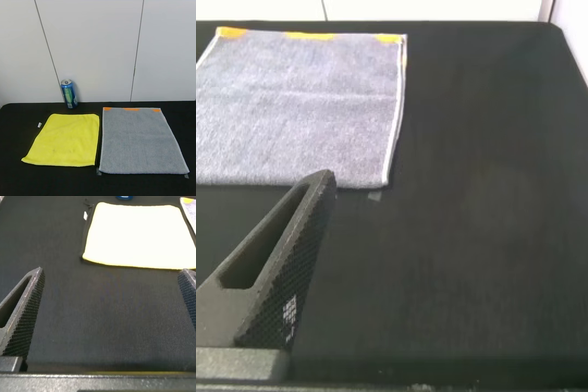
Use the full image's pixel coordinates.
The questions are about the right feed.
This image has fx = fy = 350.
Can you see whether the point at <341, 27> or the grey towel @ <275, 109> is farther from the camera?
The point at <341, 27>.

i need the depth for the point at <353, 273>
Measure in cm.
33.0 cm, roughly.

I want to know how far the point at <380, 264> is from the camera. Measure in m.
Estimated at 0.333 m.

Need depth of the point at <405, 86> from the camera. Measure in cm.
I'd say 52.1 cm.

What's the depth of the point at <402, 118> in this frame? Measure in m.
Roughly 0.474 m.

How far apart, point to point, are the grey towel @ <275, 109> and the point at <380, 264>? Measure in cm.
I'd say 28.3 cm.

